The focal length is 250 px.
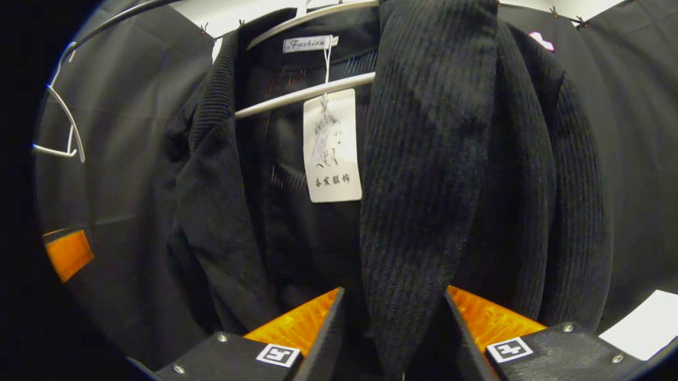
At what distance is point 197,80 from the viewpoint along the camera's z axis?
36.45 inches

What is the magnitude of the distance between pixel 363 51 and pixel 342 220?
0.157m

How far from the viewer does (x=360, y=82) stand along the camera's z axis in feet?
0.525

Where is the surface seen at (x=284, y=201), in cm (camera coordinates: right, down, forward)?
(-4.7, 1.1, 20.6)

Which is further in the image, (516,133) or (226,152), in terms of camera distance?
(226,152)

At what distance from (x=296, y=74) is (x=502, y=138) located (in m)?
0.180

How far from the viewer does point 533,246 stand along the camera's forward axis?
8.9 cm

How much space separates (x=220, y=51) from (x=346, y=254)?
0.754 ft

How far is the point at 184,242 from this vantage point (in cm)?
17.6

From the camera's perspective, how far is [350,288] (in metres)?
0.188

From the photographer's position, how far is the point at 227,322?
0.174 m

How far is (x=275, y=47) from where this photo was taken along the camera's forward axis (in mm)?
198

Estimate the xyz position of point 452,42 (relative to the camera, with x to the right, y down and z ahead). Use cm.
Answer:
(4.5, -7.1, 7.6)

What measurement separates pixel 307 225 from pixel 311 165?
0.178 feet

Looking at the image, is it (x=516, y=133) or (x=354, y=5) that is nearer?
(x=516, y=133)

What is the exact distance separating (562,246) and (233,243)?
0.699 feet

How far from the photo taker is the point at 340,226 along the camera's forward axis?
18.0 cm

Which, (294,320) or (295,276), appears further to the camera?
(295,276)

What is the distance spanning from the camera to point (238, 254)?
0.165 meters

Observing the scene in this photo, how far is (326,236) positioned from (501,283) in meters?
0.130

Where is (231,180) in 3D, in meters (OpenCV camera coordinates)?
(-0.080, -0.007, 0.167)
